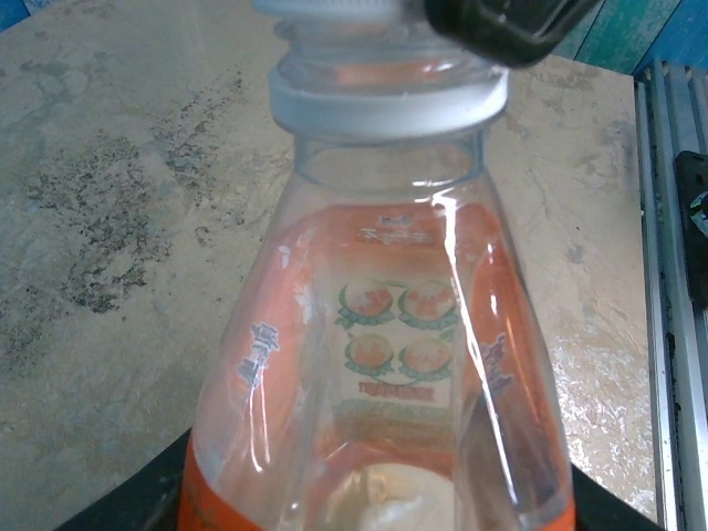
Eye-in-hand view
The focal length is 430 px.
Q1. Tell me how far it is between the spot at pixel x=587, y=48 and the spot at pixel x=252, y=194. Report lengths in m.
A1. 0.53 metres

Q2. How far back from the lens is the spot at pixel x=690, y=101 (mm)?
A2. 524 millimetres

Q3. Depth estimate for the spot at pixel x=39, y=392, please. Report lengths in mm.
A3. 265 millimetres

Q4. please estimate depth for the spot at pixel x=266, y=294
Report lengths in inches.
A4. 12 inches

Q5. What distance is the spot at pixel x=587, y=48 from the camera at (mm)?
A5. 594 millimetres

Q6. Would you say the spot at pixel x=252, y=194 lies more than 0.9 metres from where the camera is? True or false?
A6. False

